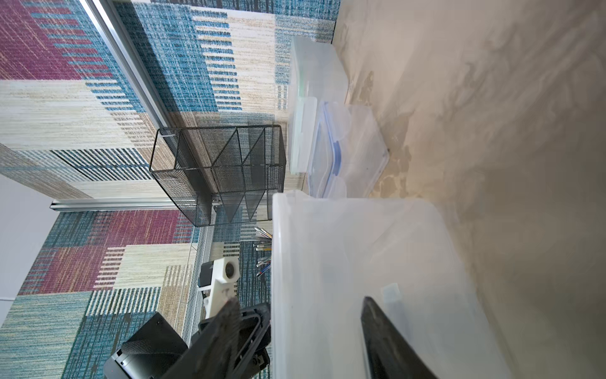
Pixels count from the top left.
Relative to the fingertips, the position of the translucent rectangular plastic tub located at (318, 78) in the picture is higher.
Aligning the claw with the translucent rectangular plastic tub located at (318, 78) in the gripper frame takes 1 in to the right and 3 in up.
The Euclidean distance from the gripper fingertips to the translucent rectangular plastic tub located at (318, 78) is 11 in.
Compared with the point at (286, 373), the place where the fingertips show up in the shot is higher.
